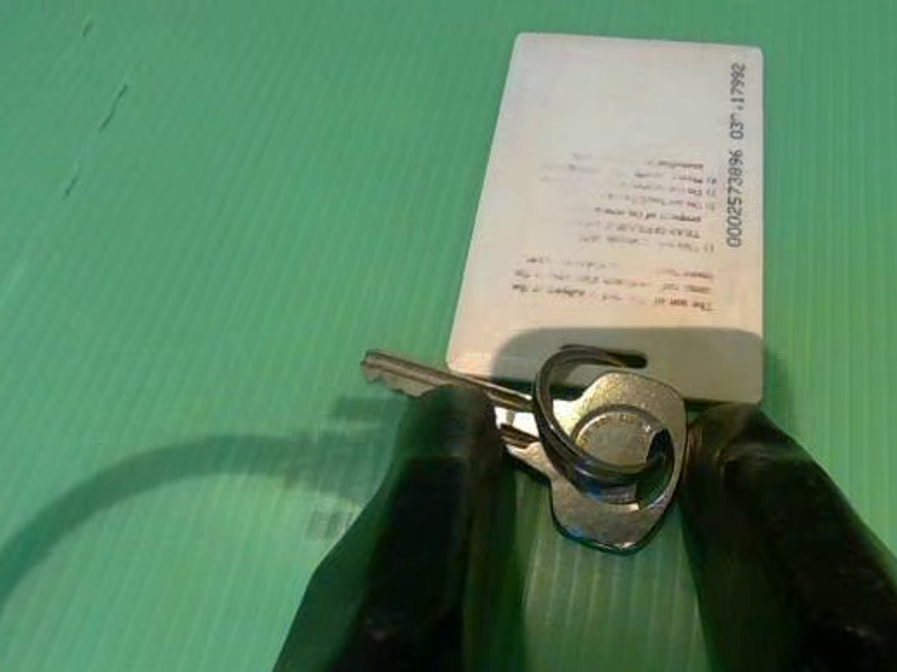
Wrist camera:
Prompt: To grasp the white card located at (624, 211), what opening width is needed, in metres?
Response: Approx. 0.050 m

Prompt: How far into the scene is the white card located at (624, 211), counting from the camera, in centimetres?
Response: Approx. 12.0 cm

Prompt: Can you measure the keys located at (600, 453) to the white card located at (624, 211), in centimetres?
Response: Approx. 4.5 cm

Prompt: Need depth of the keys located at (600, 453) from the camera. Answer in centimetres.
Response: Approx. 10.1 cm

